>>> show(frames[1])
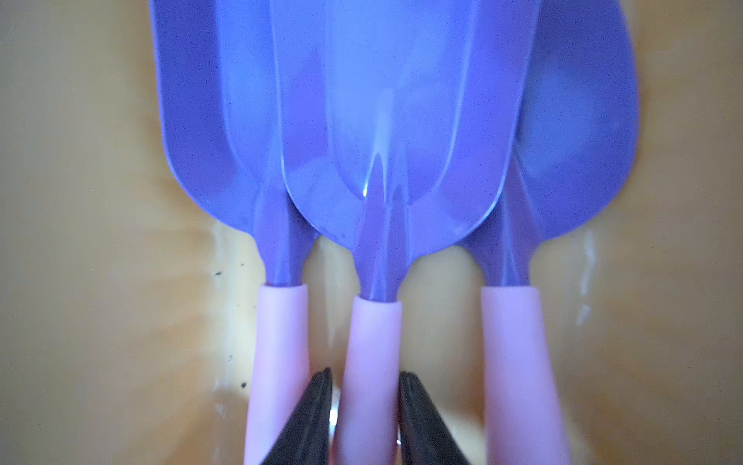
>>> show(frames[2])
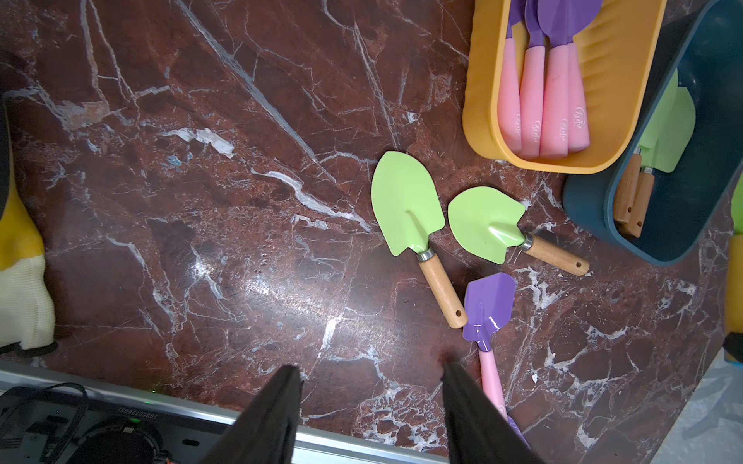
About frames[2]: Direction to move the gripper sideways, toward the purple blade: right.
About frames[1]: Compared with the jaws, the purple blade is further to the left in the image.
